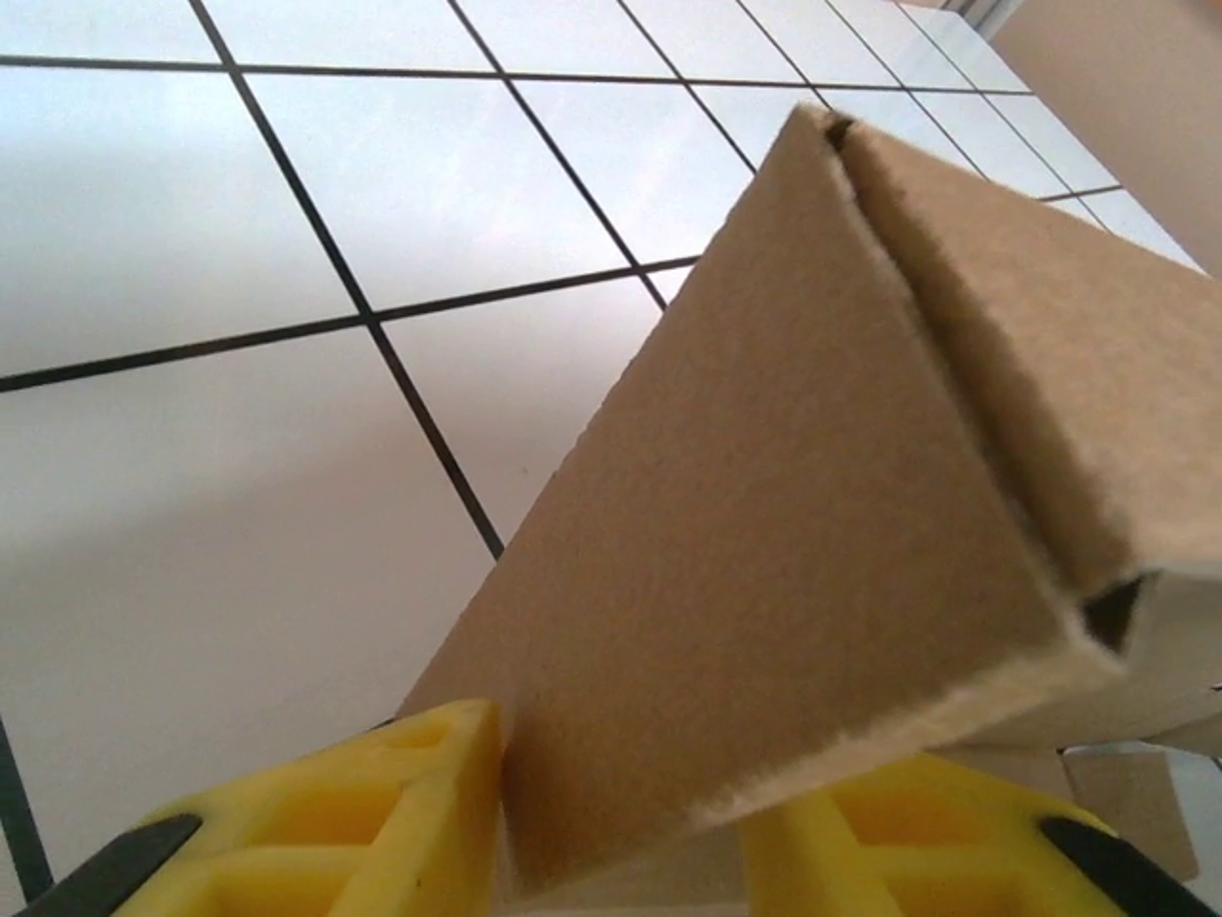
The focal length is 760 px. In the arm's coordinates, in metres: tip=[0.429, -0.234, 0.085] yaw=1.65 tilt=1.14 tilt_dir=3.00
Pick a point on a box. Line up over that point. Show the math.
Box: at (888, 507)
Going straight down, the gripper lands at: (618, 737)
Error right in the image ≈ -0.009 m (measured in the arm's xy plane; from this camera angle, the point appears right of the landing spot)
Error up in the image ≈ -0.003 m
Image right, in the arm's axes = (cos(yaw), sin(yaw)) = (cos(1.65), sin(1.65)) = (-0.079, 0.997)
Image up, in the arm's axes = (-sin(yaw), cos(yaw)) = (-0.997, -0.079)
Move = error right · image right + error up · image up = -0.009 · (-0.079, 0.997) + (-0.003) · (-0.997, -0.079) = (0.004, -0.009) m
New position = tip + move = (0.429, -0.234) + (0.004, -0.009) = (0.433, -0.243) m
Distance to move = √(0.004² + (-0.009)²) = 0.010 m
Lined up already (within 0.02 m)? 0.010 < 0.02, so yes
